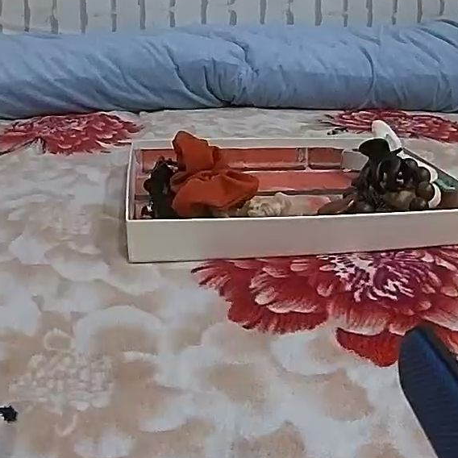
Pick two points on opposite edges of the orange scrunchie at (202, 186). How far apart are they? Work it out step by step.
Actual span ≈ 6.3 cm
Edges: (175, 174), (249, 174)
Span in the image = 249 - 175 = 74 px
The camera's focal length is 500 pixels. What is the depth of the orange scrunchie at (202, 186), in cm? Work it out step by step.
Depth = focal length * actual span / span in the image = 500 * 6.3 / 74 = 42.6 cm
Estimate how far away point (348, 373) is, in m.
0.25
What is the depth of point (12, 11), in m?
1.25
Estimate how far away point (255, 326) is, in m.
0.30
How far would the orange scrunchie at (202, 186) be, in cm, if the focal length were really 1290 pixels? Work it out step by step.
Depth = focal length * actual span / span in the image = 1290 * 6.3 / 74 = 109.8 cm
